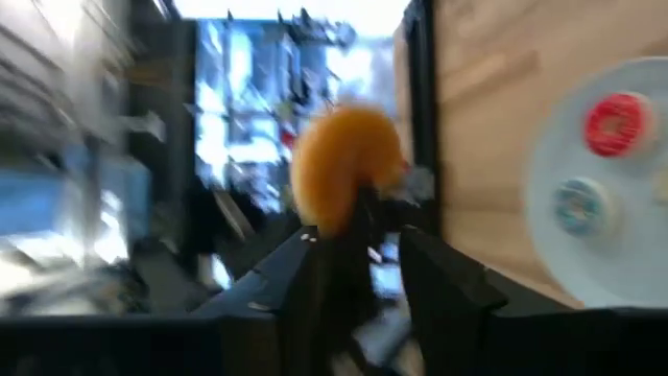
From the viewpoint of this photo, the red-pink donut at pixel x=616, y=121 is 0.8 feet away.
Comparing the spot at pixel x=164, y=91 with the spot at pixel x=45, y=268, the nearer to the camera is the spot at pixel x=45, y=268.
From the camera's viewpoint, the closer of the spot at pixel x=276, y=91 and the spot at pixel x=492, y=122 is the spot at pixel x=492, y=122.
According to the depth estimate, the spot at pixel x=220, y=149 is 12.1 feet from the camera.
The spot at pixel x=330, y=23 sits 12.7 feet from the camera.
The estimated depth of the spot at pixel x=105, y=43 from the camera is 11.4 feet.
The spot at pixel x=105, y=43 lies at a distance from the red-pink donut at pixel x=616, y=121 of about 14.2 feet.
